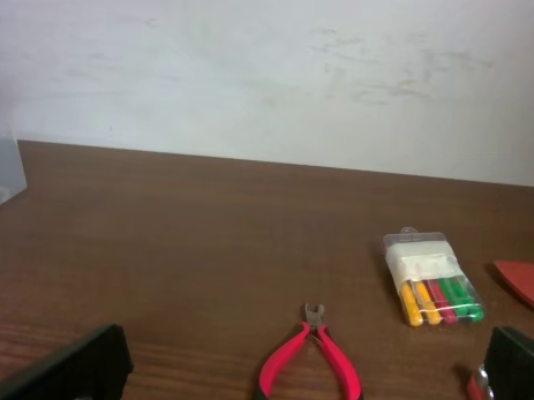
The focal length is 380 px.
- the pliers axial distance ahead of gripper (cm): 16.9
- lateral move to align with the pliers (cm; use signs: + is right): +0.7
